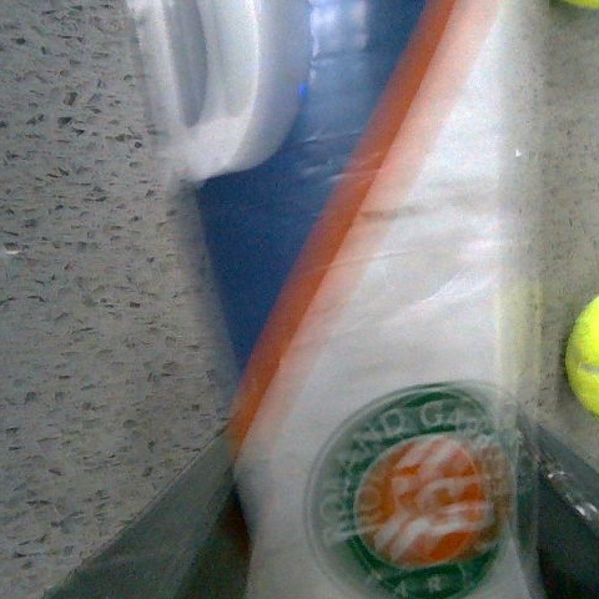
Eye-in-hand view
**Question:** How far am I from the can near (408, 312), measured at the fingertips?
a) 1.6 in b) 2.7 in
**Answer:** a

